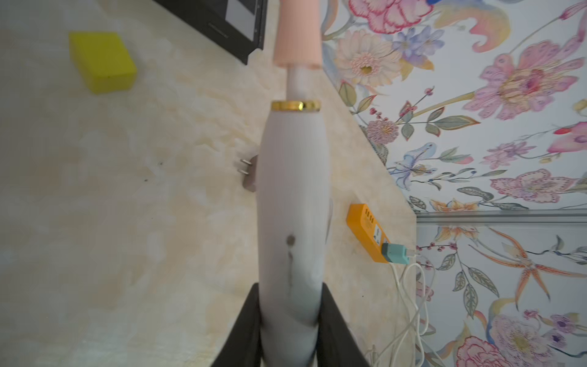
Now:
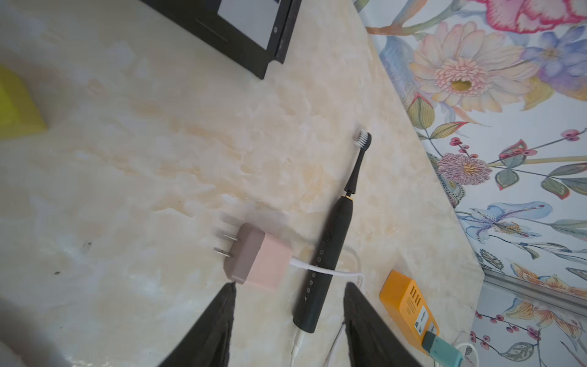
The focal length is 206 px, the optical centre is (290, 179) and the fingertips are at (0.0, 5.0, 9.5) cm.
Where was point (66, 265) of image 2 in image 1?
[150, 176]
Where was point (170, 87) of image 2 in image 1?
[194, 66]
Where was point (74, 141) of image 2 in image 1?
[146, 95]
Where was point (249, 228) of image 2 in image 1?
[257, 155]
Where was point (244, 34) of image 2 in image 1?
[240, 32]
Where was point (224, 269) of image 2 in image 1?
[244, 187]
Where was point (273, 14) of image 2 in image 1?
[253, 21]
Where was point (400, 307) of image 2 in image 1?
[361, 223]
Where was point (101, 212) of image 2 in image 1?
[165, 143]
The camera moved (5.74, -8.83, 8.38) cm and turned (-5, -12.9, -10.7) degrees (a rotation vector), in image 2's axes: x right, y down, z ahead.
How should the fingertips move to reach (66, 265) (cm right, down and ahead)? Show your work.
In image 1: (150, 176)
Lens distortion: small
With the camera's turn undone = (150, 176) rotated by (5, 12.9, 10.7) degrees = (213, 140)
Disparity in x = 213 - 66 = 147 px
Pixels from centre = 213 - 290 = -77 px
Depth = (focal length · move right - pixels from centre · move ahead) / disparity = (206 · 5.74 - (-77) · 8.38) / 147 = (1182.44 - (-645.26)) / 147 = 1827.7 / 147 = 12.4 cm
Right of the camera ≈ -13.5 cm
Down from the camera ≈ 4.9 cm
Offset = (right, down, depth) - fingertips = (-13.5, 4.9, 12.4) - (0.0, 5.0, 9.5) = (-13.5, -0.1, 2.9) cm
Would the fingertips close on that exact spot? no
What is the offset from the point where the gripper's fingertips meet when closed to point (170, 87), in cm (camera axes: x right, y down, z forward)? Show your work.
In image 1: (194, 66)
Lens distortion: small
With the camera's turn undone = (194, 66) rotated by (5, 12.9, 10.7) degrees = (265, 38)
Disparity in x = 265 - 170 = 95 px
Pixels from centre = 265 - 290 = -25 px
Depth = (focal length · move right - pixels from centre · move ahead) / disparity = (206 · 5.74 - (-25) · 8.38) / 95 = (1182.44 - (-209.5)) / 95 = 1391.94 / 95 = 14.7 cm
Right of the camera ≈ -8.6 cm
Down from the camera ≈ -6.0 cm
Offset = (right, down, depth) - fingertips = (-8.6, -6.0, 14.7) - (0.0, 5.0, 9.5) = (-8.6, -11.0, 5.2) cm
Would the fingertips close on that exact spot? no
